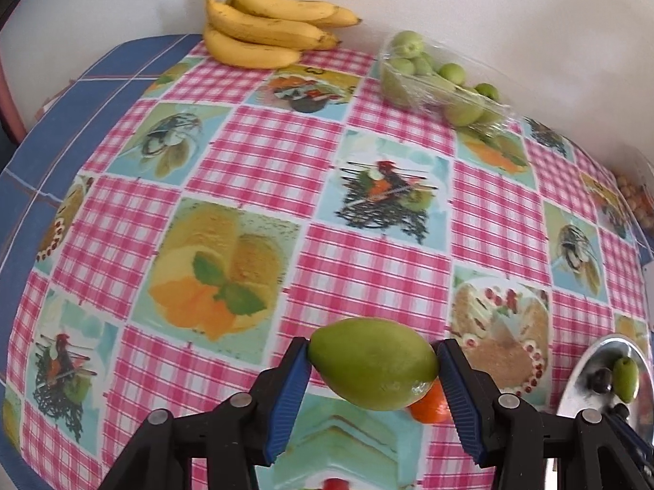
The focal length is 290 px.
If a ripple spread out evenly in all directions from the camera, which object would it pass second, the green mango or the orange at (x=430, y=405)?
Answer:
The orange.
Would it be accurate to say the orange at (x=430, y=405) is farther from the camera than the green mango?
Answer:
Yes.
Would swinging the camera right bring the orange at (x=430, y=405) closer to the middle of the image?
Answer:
Yes.
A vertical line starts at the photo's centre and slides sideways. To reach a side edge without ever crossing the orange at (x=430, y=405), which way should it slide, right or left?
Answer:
Left.
